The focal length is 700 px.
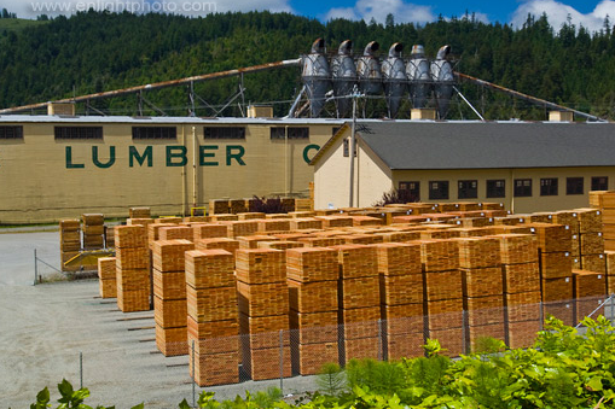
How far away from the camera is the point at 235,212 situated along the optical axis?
155 feet

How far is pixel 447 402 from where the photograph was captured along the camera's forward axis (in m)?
5.73

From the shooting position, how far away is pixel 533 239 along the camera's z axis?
60.0ft

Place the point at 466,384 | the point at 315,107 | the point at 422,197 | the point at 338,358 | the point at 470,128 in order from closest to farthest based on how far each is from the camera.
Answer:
the point at 466,384 < the point at 338,358 < the point at 422,197 < the point at 470,128 < the point at 315,107

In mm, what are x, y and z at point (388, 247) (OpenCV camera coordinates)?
(1911, 1027, 16585)

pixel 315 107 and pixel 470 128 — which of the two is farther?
pixel 315 107

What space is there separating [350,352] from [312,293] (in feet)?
5.53

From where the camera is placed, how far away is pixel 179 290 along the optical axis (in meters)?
18.6

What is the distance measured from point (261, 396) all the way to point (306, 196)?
5372cm

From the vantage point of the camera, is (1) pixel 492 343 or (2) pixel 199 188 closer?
(1) pixel 492 343

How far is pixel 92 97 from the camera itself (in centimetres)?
7292

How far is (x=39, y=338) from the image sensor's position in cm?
2033

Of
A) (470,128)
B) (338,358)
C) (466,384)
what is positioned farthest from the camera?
(470,128)

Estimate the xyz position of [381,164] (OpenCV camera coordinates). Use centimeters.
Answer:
(464, -251, 4420)

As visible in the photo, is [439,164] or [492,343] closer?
[492,343]

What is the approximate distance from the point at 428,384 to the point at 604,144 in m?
50.7

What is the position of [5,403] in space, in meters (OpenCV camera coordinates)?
(-6.31, 4.17, 14.71)

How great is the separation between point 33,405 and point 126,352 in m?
13.9

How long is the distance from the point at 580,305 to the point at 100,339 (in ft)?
45.7

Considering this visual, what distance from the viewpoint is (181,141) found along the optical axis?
5439 cm

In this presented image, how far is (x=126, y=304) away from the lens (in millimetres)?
23304

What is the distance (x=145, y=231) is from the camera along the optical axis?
2380cm

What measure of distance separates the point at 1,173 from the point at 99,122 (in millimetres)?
7737
